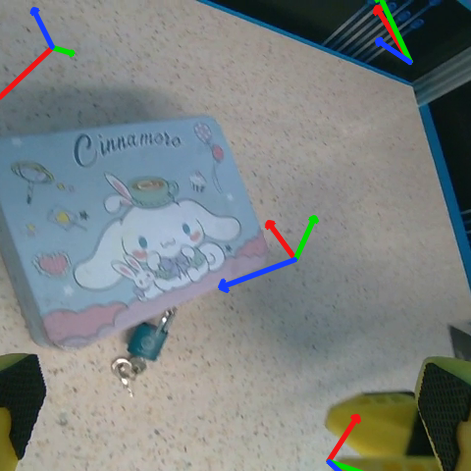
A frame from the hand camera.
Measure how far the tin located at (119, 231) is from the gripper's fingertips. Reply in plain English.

I'd put it at 17 cm.

